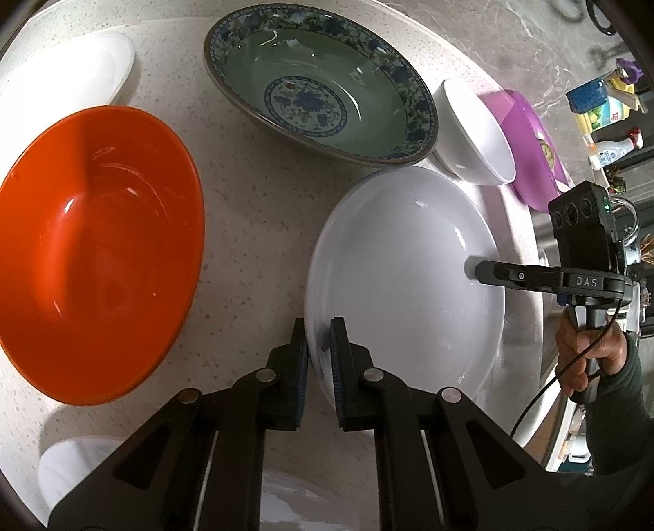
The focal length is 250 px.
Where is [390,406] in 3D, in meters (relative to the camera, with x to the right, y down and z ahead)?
(0.018, 0.039, 0.062)

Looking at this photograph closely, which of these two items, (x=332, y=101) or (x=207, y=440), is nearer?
(x=207, y=440)

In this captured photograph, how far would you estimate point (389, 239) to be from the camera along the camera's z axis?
157 mm

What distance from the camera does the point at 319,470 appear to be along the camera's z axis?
0.429 feet

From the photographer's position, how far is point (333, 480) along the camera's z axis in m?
0.132

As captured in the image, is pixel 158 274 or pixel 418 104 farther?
pixel 418 104

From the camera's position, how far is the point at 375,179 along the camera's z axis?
0.451ft

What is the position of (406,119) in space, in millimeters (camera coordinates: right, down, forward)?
(62, -116, 166)

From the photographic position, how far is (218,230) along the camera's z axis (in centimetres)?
13.0

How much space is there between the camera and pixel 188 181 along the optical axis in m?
0.082

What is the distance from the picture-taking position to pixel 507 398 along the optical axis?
25.3cm

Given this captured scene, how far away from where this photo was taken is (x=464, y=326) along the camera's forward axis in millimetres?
177

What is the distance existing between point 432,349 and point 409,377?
2.6 centimetres

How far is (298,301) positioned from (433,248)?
105 millimetres

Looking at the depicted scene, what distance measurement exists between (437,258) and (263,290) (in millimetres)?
126

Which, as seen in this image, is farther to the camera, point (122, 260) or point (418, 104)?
point (418, 104)

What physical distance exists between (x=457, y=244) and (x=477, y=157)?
0.092 meters

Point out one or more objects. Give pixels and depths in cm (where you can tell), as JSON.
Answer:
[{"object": "purple dish", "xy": [536, 143]}, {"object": "small white bowl", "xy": [473, 135]}, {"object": "speckled round table", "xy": [253, 196], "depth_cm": 14.1}, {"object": "orange bowl", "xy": [94, 253]}, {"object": "large white plate", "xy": [404, 261], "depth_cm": 16.2}]
